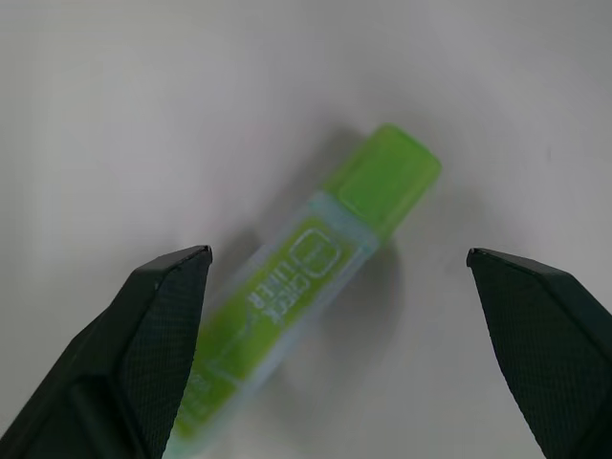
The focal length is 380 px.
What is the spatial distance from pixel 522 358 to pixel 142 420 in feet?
0.24

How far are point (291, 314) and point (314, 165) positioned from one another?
5.1cm

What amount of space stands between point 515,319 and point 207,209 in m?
0.09

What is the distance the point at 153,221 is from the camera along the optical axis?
0.12 m

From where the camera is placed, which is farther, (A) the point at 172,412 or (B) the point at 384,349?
(B) the point at 384,349

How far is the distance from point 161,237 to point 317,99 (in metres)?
0.07

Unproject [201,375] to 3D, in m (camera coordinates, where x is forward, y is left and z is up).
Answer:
(0.091, 0.024, -0.035)

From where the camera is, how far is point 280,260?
9.9 cm

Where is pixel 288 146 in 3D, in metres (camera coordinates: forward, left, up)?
(0.124, 0.004, 0.027)

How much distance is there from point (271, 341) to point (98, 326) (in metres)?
0.04

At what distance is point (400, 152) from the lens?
0.349 ft

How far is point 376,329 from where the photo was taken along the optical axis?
110 millimetres

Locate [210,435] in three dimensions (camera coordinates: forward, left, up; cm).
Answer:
(9.0, 2.2, -5.0)

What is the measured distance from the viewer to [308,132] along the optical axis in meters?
0.12

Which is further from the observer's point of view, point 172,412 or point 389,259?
point 389,259

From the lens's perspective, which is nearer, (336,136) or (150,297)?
(150,297)

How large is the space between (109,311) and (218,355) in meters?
0.04

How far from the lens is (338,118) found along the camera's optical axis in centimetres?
12.6

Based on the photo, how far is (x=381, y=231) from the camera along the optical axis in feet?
0.34

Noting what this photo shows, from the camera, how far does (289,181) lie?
122mm

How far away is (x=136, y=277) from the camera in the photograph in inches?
2.79
